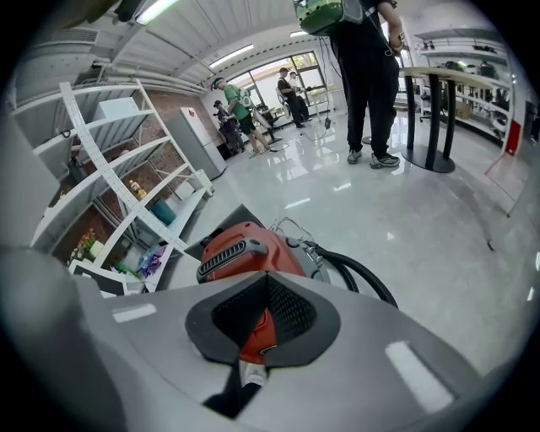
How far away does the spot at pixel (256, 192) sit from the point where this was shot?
The camera is 1.27 m from the spot at pixel (256, 192).
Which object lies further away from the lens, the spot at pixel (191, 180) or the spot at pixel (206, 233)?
The spot at pixel (191, 180), by depth.
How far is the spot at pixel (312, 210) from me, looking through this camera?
Its depth is about 0.79 m.
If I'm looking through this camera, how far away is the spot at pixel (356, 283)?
It's 0.41 m away.
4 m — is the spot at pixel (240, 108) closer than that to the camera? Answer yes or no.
yes
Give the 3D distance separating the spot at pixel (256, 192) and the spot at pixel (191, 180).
They're about 1.05 m apart.
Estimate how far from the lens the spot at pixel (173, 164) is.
Approximately 1.85 m.
